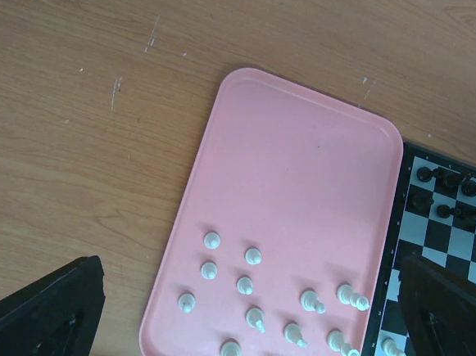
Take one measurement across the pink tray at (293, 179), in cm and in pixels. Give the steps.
Actual size ≈ 21.9 cm
Opposite edges: (180, 206), (377, 270)
Size in pixels = √((377 − 180)² + (270 − 206)²) = 207 px
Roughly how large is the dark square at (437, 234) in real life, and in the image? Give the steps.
Actual size ≈ 2.9 cm
Opposite edges: (435, 249), (440, 223)
Size in pixels = √((440 − 435)² + (249 − 223)²) = 26 px
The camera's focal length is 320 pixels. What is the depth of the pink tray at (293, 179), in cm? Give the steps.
Distance = focal length × actual size / size in pixels = 320 × 21.9 / 207 = 33.9 cm
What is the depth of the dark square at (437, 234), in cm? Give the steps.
Distance = focal length × actual size / size in pixels = 320 × 2.9 / 26 = 35.7 cm
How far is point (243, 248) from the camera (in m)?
0.323
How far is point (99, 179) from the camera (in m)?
0.307
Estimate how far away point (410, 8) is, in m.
0.413
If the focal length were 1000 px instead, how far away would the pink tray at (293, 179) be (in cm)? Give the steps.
Distance = focal length × actual size / size in pixels = 1000 × 21.9 / 207 = 105.8 cm
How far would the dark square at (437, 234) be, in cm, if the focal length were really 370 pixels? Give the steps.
Distance = focal length × actual size / size in pixels = 370 × 2.9 / 26 = 41.3 cm
